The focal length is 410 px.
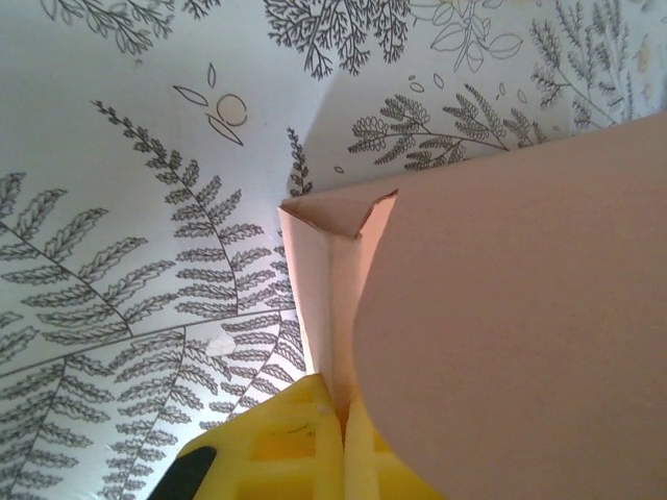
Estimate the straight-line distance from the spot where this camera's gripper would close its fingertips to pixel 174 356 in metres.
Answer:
0.042

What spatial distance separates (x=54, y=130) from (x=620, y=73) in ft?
0.796

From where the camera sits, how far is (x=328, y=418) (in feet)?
0.244

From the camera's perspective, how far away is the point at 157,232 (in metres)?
0.091

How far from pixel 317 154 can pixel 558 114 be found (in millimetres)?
125

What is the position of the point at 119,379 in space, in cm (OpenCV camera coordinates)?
(-4.9, 2.9, 9.0)

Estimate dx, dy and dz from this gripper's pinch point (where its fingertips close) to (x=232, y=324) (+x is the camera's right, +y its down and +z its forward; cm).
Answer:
(-2.9, -1.5, 1.0)

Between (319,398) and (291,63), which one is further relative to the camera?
(291,63)

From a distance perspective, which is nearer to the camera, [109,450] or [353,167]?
[109,450]

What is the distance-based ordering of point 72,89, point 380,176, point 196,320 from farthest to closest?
point 380,176, point 196,320, point 72,89

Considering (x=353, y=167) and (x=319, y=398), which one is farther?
(x=353, y=167)

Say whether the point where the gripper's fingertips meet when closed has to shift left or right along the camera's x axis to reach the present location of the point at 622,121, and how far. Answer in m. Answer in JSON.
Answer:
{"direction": "right", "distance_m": 0.148}

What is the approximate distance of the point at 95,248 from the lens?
0.084m

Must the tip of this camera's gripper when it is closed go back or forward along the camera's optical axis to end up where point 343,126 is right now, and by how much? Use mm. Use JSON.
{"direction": "forward", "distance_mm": 21}

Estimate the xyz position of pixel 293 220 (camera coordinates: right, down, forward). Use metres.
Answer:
(-0.011, -0.008, 0.102)

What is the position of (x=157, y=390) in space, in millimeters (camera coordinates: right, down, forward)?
(-42, 33, 96)

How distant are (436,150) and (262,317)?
0.079m

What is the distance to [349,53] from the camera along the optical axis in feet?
0.369

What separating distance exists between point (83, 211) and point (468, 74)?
125mm

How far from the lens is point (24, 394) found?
0.265 feet

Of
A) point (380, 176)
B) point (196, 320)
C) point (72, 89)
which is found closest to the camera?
point (72, 89)

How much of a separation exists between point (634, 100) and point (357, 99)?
0.187 meters

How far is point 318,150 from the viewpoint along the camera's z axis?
0.364 ft

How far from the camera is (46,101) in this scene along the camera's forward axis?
0.076 meters

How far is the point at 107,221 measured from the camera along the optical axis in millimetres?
85

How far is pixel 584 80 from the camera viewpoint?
18.4 cm
